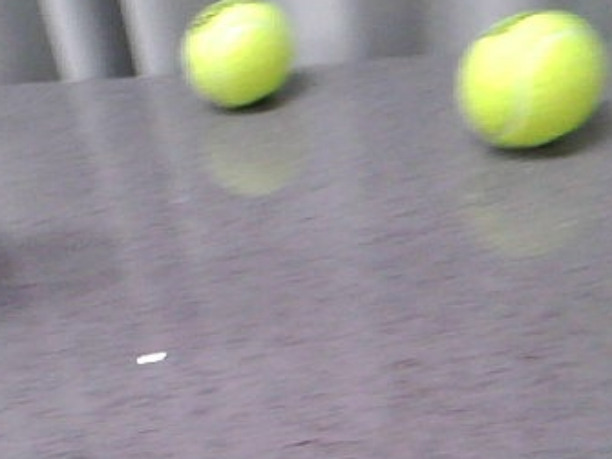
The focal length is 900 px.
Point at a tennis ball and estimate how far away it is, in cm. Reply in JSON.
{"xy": [532, 77], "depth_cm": 43.3}
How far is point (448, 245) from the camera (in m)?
0.407
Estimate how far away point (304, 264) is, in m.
0.415
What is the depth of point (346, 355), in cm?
35.3
